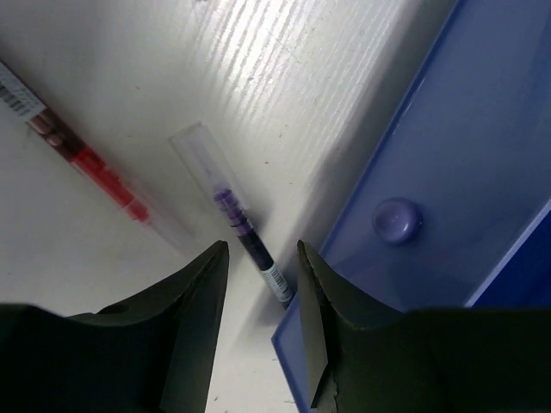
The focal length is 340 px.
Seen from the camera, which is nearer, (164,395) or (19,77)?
(164,395)

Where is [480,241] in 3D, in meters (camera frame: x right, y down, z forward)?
(0.068, 0.010, 0.111)

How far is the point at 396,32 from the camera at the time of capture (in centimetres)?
14.3

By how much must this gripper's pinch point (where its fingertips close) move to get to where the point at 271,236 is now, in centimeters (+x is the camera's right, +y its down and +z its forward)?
(0.4, -0.4, 3.0)

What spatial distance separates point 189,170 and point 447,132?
4.19 inches

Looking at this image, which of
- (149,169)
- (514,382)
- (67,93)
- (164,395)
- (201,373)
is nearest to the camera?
(514,382)

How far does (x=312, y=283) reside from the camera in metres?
0.096

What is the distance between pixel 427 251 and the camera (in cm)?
12.7

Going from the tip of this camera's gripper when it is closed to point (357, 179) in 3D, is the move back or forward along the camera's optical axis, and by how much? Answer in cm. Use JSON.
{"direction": "forward", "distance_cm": 2.7}

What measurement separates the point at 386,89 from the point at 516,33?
0.052m

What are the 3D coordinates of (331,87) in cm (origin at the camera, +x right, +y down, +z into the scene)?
(2.5, -5.4, 14.7)

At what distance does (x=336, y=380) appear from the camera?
0.064 meters

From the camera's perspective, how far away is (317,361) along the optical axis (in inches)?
3.15

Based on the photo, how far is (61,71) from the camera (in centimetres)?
11.6

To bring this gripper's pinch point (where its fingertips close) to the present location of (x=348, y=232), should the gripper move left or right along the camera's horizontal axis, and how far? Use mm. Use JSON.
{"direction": "right", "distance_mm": 43}

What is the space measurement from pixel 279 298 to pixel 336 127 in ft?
0.338

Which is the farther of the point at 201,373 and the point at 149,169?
the point at 149,169

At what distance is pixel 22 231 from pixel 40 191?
2.1 cm

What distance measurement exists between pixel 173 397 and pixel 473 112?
13.2 centimetres

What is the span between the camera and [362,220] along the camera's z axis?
0.531 ft

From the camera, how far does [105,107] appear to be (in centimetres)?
12.5

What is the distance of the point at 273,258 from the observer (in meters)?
0.188

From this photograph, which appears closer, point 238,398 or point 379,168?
point 379,168

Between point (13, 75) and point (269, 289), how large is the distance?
153 mm

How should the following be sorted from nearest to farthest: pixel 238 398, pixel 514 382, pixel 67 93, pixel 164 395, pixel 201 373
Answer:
1. pixel 514 382
2. pixel 164 395
3. pixel 201 373
4. pixel 67 93
5. pixel 238 398

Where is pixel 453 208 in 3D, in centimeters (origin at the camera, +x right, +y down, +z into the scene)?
(6.4, -0.1, 12.1)

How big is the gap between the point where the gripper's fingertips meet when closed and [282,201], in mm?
32
